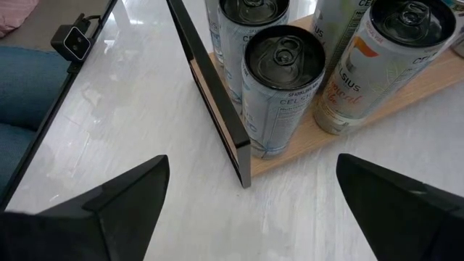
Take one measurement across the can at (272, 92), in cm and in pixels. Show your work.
True size ≈ 5.1 cm
Opposite edges: (243, 92), (315, 92)
Size in pixels = 315 - 243 = 72 px
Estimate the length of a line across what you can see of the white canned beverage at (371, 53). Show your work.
True size ≈ 6.0 cm
Opposite edges: (353, 35), (403, 86)
Size in pixels = sqrt((403 - 353)^2 + (86 - 35)^2) = 71 px
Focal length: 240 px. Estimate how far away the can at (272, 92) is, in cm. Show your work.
Depth = focal length * true size / size in pixels = 240 * 5.1 / 72 = 17.0 cm
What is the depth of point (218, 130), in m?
0.350
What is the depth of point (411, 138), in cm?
33.2
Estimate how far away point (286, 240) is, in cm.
29.1
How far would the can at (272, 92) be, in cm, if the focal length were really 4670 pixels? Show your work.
Depth = focal length * true size / size in pixels = 4670 * 5.1 / 72 = 330.8 cm
